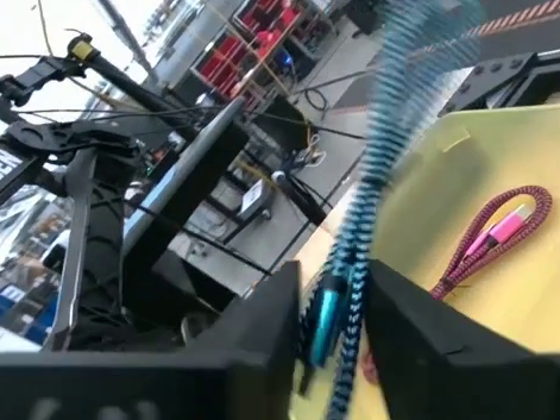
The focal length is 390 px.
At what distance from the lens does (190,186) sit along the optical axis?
74.2cm

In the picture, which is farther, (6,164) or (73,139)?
(73,139)

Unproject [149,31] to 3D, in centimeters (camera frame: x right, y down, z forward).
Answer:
(-118.8, -162.5, 353.4)

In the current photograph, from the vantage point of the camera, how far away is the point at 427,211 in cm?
25.7

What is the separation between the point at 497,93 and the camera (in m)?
0.29

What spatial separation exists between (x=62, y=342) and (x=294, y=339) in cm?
22.3

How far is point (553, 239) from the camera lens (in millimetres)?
190

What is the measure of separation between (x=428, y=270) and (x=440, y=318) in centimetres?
19.3

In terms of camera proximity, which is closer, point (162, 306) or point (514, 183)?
point (514, 183)

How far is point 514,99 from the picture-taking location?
0.28 meters

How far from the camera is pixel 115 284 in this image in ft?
1.04

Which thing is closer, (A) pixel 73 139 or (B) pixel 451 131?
(B) pixel 451 131

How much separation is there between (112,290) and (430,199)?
253 millimetres

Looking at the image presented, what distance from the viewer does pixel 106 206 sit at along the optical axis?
14.67 inches

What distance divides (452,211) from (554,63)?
131 mm

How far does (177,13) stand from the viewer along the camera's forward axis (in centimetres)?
357.0

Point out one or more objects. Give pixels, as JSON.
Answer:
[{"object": "maroon-red cable", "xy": [495, 237]}, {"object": "teal-blue cable", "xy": [367, 221]}]

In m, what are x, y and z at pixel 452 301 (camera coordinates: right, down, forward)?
(0.100, 0.053, 0.218)
